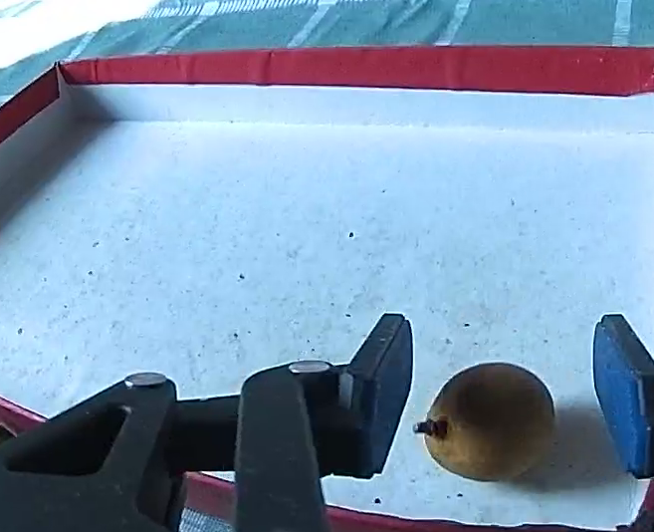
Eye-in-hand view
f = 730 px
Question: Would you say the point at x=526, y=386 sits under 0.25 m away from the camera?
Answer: yes

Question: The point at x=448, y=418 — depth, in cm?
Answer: 16.1 cm

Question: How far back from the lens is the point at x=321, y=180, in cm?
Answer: 28.4 cm

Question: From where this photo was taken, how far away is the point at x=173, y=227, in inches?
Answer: 11.2 in

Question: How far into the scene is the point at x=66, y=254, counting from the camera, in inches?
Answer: 11.3 in

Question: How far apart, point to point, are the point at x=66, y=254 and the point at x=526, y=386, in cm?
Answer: 19.8 cm

